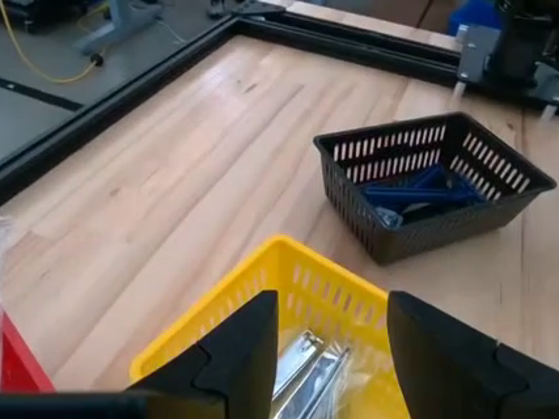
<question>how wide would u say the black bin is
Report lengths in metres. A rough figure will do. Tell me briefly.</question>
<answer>It's about 0.16m across.</answer>
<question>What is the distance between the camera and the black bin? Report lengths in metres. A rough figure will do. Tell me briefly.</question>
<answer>0.36m or so.</answer>
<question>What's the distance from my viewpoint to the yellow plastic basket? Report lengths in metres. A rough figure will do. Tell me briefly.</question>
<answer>Its depth is about 0.24m.</answer>
